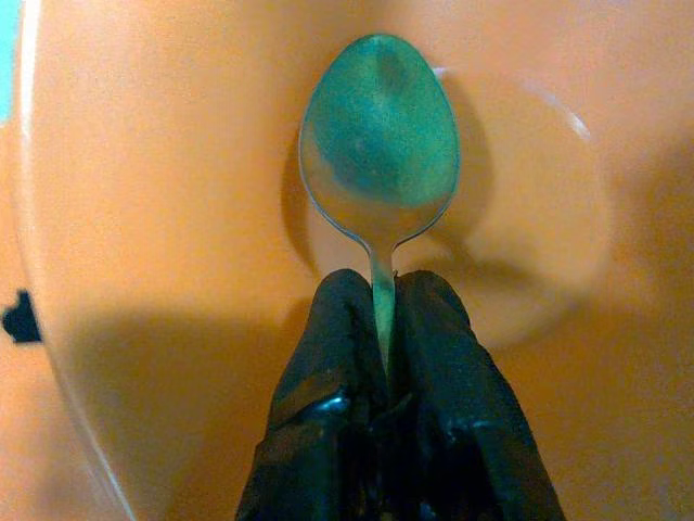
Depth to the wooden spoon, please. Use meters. No wooden spoon visible
